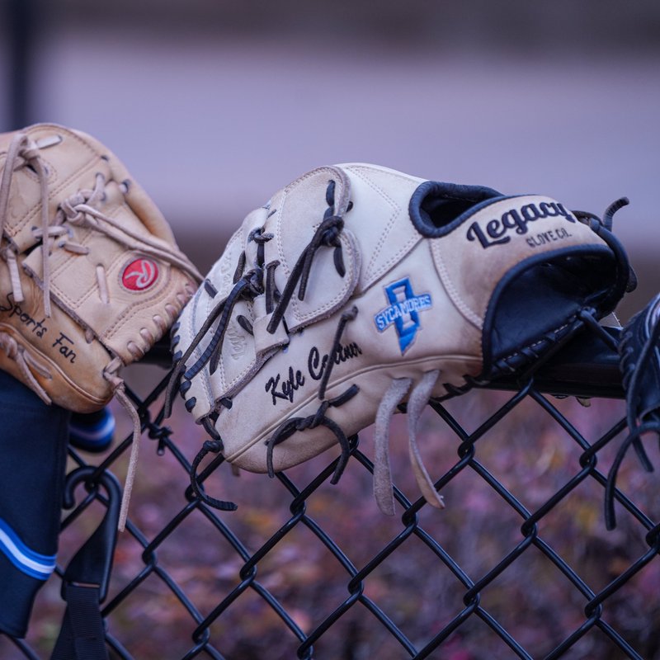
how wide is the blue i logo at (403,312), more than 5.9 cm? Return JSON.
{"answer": false}
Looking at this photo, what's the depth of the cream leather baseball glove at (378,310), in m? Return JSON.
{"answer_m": 0.797}
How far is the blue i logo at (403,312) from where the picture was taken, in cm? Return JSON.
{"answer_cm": 78.7}
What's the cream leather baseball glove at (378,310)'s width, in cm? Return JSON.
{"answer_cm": 21.6}
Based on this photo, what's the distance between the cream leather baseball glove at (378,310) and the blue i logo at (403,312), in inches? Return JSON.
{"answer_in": 0.6}
